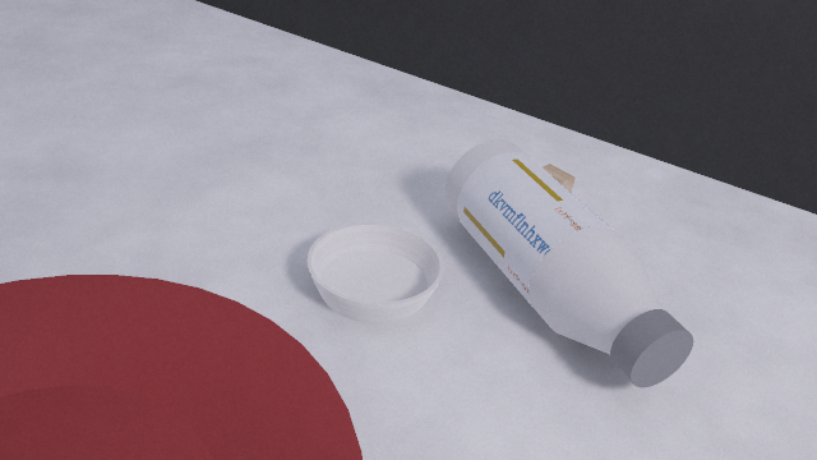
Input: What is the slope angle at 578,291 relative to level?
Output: About 62 degrees.
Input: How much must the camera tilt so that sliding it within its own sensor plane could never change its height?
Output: About 56 degrees.
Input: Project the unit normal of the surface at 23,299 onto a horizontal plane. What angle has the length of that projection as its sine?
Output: About 24 degrees.
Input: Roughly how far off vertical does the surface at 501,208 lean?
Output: About 35 degrees.
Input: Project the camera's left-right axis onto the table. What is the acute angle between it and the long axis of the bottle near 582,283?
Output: About 66 degrees.
